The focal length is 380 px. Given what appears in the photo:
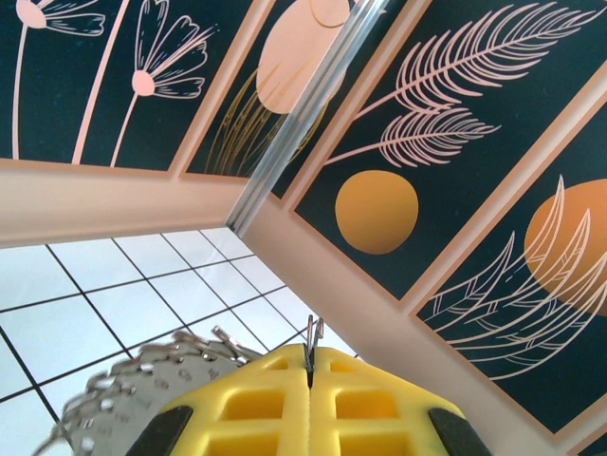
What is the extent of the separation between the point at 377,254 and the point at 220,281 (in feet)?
1.087

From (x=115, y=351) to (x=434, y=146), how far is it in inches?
24.96

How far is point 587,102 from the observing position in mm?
608

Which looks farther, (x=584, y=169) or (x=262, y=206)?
(x=262, y=206)

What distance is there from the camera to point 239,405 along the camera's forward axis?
72 millimetres

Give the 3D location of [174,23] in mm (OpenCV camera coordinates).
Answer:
(-164, -266, 479)

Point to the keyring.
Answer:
(143, 381)

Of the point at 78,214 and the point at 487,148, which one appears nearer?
the point at 78,214

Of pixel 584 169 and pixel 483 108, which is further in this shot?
pixel 483 108

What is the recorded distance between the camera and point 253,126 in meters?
0.756

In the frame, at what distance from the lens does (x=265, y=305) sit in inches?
27.29

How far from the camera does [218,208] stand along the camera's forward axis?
33.73 inches

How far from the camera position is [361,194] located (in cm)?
80.0

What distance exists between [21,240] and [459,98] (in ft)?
2.449

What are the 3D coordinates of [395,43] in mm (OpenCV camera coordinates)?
(187, -370, 739)

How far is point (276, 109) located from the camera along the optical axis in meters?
0.776

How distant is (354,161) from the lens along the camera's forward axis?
0.802 metres

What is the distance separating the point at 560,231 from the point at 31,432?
0.773 meters
